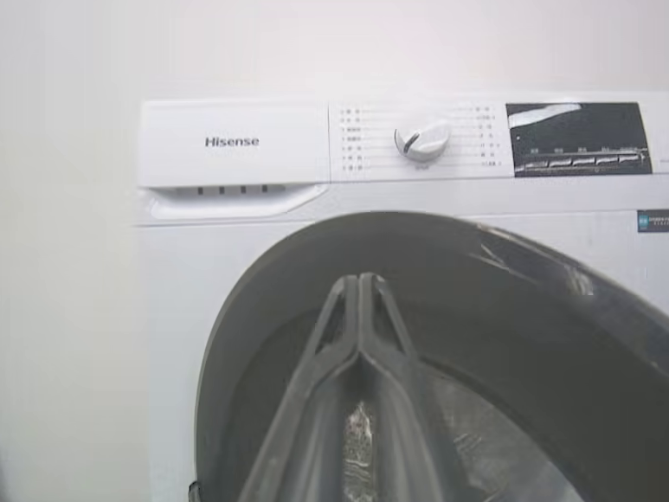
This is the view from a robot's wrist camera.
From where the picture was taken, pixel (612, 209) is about 431 mm away.
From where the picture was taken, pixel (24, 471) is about 1078 mm away.
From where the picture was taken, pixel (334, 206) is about 438 mm away.
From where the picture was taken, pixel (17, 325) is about 1066 mm away.
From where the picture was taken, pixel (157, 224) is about 433 mm away.
